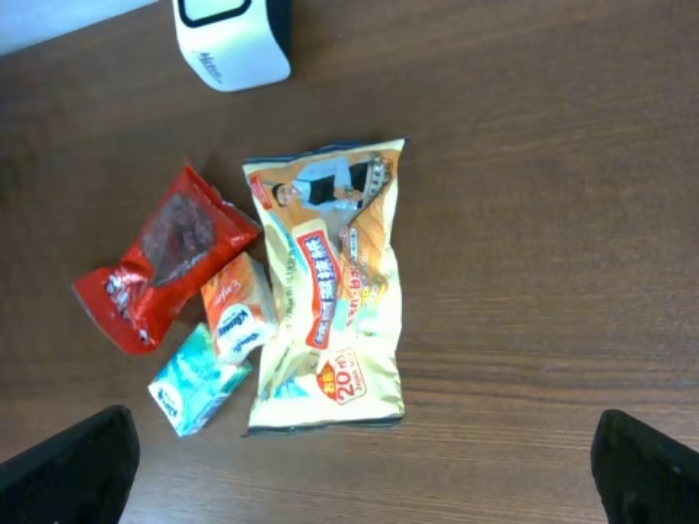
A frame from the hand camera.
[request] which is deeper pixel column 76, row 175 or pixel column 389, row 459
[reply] Pixel column 76, row 175.
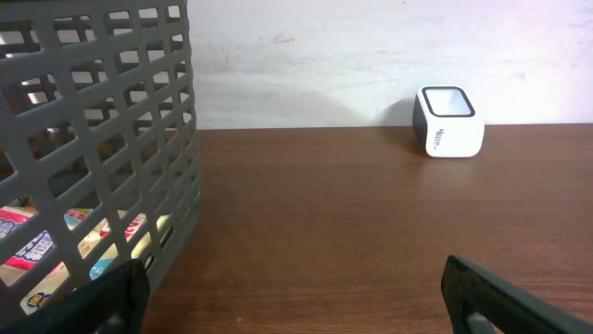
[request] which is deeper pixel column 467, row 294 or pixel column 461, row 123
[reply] Pixel column 461, row 123.
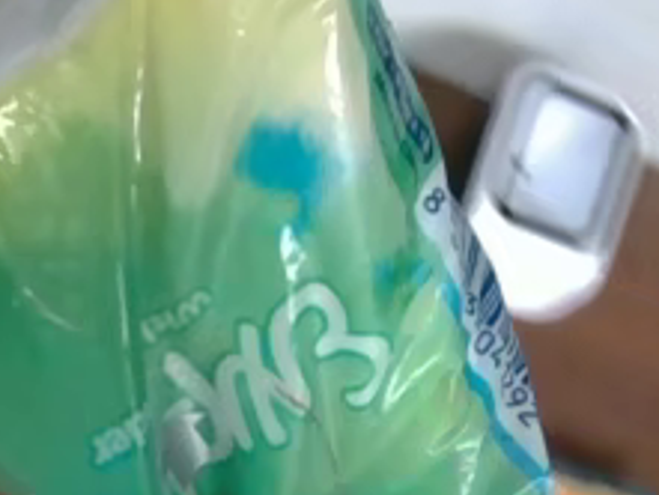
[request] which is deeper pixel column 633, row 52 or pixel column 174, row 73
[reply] Pixel column 633, row 52.
